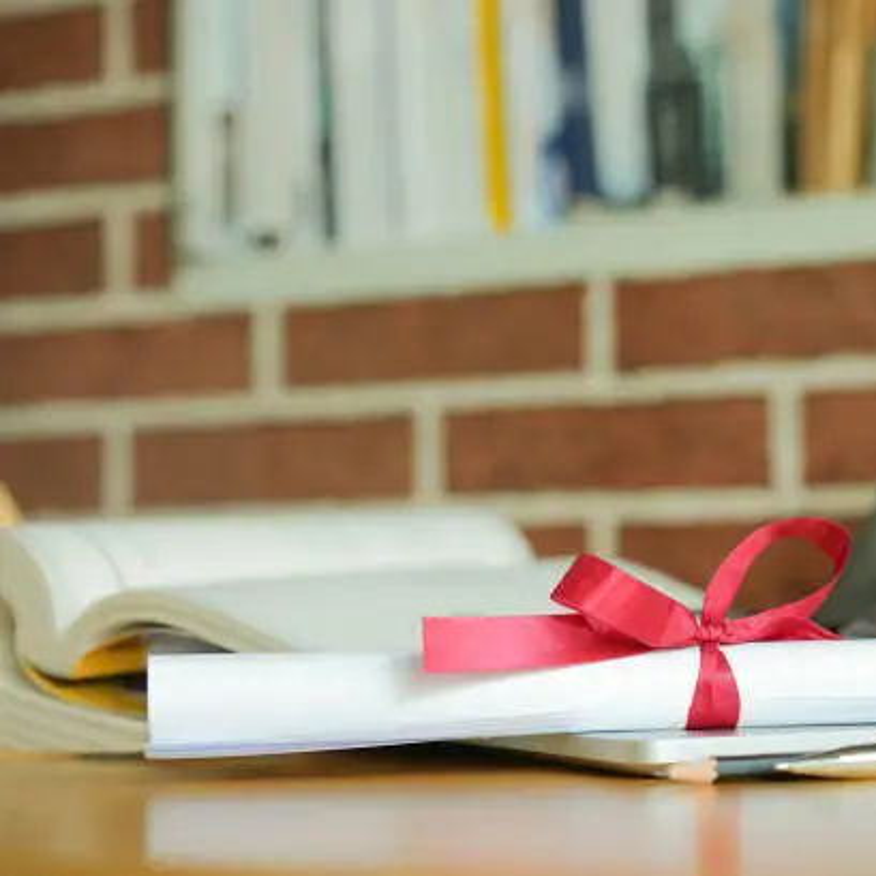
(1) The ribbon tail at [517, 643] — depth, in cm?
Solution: 75.5 cm.
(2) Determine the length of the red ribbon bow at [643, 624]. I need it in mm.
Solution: 126 mm.
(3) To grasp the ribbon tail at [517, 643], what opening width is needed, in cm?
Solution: 1.6 cm.
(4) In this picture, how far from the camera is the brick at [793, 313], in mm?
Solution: 1362 mm.
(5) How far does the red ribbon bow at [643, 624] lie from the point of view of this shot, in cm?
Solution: 76.5 cm.
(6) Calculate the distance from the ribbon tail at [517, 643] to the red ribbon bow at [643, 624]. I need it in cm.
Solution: 4.0 cm.
